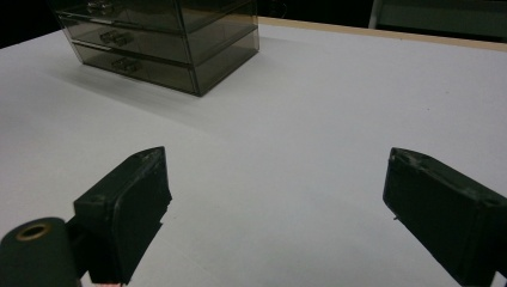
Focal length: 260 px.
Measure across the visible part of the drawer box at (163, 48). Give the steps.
Physical size ≈ 26.2 cm
Endpoints: (73, 48), (258, 48)
Apparent size = 258 - 73 = 185 px
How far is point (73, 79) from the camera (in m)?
0.35
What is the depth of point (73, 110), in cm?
28.9
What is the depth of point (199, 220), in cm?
17.3
